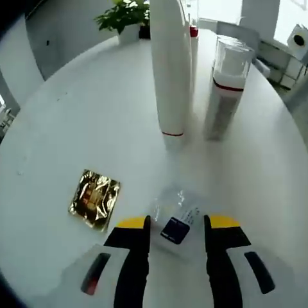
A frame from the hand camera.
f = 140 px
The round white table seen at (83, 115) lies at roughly 23.8 cm from the camera.
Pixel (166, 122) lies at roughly 12.2 cm from the camera.
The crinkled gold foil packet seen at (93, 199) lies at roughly 14.5 cm from the camera.
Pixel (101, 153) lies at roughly 18.0 cm from the camera.
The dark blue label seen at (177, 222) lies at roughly 11.8 cm from the camera.
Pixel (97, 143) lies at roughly 19.1 cm from the camera.
